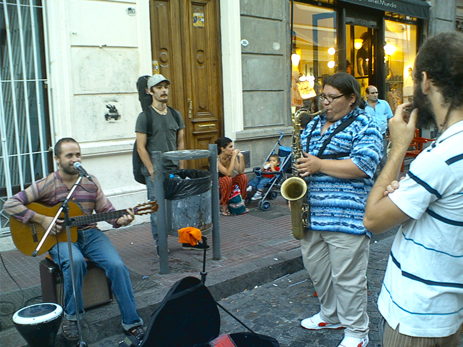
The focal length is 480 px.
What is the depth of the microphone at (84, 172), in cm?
348.3
